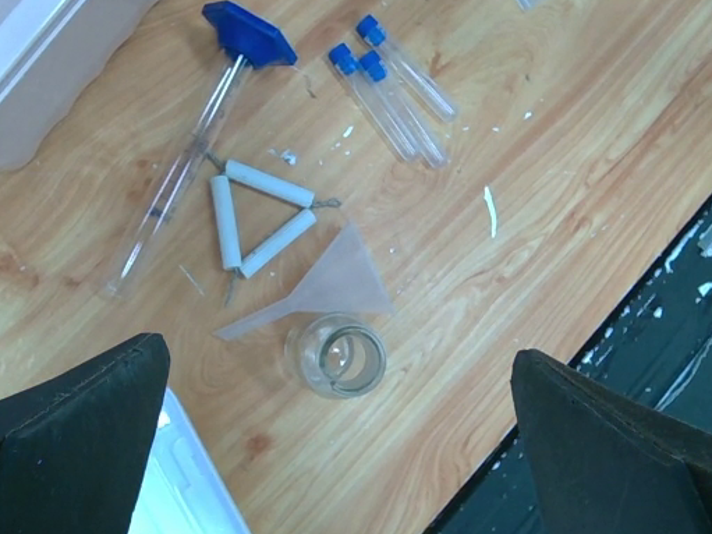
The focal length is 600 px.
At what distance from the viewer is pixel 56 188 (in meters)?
0.332

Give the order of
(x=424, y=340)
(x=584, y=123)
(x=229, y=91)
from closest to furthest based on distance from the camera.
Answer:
1. (x=229, y=91)
2. (x=424, y=340)
3. (x=584, y=123)

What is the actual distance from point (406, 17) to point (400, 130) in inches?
3.00

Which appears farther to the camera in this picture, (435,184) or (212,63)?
(435,184)

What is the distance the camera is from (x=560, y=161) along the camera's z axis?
1.355 feet

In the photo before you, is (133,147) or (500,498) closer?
(133,147)

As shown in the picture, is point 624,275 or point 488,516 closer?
point 488,516

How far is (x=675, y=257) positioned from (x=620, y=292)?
52mm

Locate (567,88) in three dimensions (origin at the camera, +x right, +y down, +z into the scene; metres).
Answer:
(0.145, -0.122, 0.417)

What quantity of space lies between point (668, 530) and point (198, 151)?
0.320m

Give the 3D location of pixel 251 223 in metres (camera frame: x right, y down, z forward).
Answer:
(-0.062, -0.026, 0.358)

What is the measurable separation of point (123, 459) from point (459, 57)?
0.349 meters

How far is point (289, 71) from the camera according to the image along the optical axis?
1.212ft

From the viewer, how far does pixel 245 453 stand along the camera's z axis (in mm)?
350

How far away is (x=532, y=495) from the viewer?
39.3 centimetres

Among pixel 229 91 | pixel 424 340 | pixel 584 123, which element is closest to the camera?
pixel 229 91

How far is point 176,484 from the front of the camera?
33.1cm

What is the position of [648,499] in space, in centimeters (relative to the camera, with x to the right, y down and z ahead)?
(4.0, 3.2, 8.3)

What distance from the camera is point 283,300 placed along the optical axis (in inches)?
13.61

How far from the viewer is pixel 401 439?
374mm

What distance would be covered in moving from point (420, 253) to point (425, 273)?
0.54 inches

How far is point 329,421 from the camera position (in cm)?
36.4

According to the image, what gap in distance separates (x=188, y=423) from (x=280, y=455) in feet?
0.193
